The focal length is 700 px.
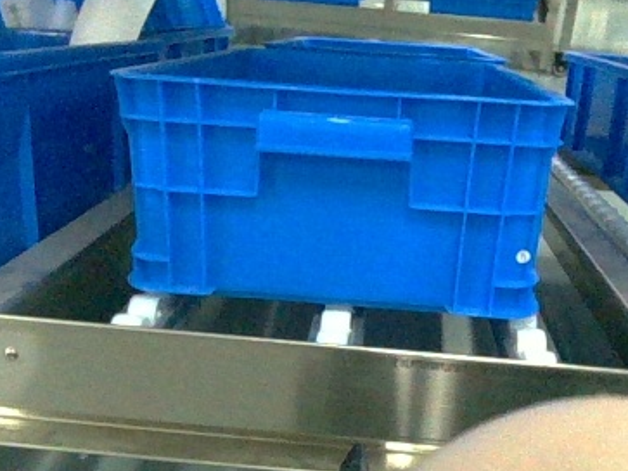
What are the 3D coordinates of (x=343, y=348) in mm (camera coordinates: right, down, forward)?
(19, 71, 422)

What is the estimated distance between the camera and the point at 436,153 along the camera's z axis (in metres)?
0.477

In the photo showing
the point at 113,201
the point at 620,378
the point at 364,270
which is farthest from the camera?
the point at 113,201

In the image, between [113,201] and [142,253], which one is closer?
[142,253]

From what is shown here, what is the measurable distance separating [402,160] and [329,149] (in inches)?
2.03

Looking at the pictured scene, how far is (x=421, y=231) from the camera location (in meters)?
0.500

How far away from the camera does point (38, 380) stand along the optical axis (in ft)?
1.506

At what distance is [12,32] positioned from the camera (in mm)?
892

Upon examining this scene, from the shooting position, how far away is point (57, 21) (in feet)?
3.078

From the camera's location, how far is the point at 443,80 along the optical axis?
0.875m

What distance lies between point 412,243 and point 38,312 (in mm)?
270

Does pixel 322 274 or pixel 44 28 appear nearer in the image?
pixel 322 274

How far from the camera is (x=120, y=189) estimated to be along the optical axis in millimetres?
748

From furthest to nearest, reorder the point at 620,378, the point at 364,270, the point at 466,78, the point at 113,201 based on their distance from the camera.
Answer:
the point at 466,78 > the point at 113,201 > the point at 364,270 > the point at 620,378

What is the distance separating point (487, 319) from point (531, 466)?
0.504 metres

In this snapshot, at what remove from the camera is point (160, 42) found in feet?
2.821

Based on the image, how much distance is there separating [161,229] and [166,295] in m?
0.063

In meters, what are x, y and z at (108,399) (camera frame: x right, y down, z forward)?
(-0.135, 0.109, 0.459)

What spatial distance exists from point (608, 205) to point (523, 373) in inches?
20.64

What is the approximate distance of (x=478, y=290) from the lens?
50.9 cm

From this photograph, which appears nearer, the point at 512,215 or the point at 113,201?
the point at 512,215

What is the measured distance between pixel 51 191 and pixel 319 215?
0.247 meters

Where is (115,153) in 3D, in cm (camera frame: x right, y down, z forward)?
(-20.3, -8.3, 74.0)
